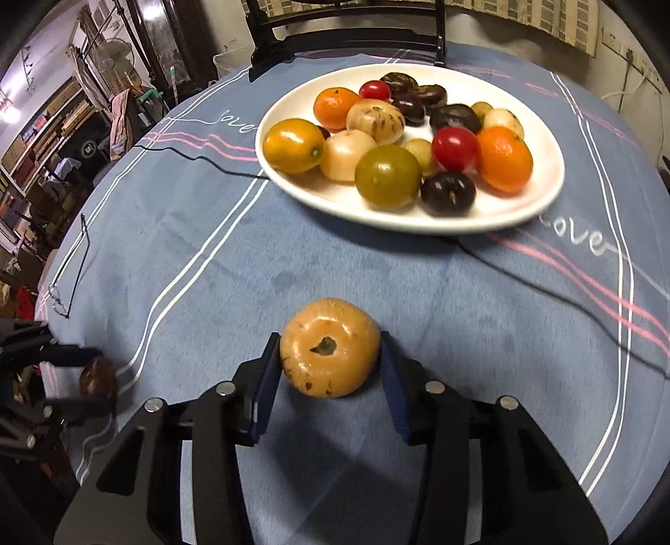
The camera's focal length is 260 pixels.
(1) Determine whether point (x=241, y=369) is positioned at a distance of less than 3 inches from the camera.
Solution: No
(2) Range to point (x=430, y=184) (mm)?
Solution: Approx. 131 millimeters
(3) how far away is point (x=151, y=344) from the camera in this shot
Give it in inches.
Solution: Approx. 5.8 inches
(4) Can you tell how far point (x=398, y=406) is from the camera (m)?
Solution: Approx. 0.078 meters
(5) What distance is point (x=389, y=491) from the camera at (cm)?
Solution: Approx. 8.6 centimeters
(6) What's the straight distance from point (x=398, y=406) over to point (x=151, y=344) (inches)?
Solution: Approx. 6.6 inches
